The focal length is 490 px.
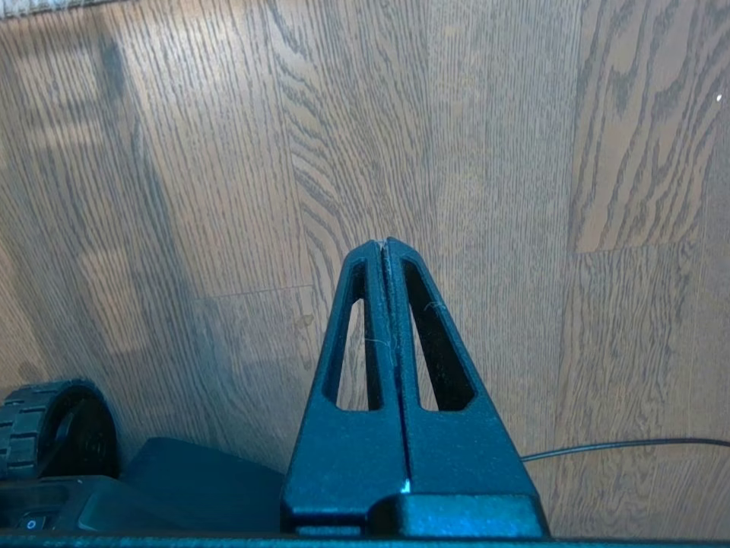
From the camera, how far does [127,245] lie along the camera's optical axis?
472 millimetres

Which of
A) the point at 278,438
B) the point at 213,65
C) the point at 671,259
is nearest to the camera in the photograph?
the point at 213,65

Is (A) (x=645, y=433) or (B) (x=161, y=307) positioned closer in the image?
(B) (x=161, y=307)

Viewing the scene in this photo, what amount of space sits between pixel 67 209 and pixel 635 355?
1.956 feet

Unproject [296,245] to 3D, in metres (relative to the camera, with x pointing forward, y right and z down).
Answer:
(0.476, -0.068, -0.027)

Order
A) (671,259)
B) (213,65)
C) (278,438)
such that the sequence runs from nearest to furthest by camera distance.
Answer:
(213,65)
(671,259)
(278,438)

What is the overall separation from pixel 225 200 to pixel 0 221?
222 millimetres

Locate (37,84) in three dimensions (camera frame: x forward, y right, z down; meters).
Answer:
(0.408, -0.283, -0.164)

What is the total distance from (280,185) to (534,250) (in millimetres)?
250

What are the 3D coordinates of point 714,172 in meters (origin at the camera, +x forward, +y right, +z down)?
(0.463, 0.319, -0.093)

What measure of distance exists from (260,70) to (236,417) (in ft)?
1.226

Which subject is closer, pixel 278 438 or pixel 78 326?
pixel 78 326

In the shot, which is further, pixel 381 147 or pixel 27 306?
pixel 27 306

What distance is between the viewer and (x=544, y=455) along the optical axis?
0.583 meters

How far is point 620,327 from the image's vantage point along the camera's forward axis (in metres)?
0.519

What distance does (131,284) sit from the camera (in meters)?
0.488

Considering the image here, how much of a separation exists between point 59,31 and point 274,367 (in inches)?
14.47

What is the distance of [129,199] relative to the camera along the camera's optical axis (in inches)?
17.84

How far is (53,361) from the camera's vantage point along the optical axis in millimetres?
522

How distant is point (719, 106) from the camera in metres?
0.440

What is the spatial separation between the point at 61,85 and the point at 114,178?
8.6cm

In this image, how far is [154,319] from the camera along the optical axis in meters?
0.506

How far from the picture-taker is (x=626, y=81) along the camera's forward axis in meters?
0.425
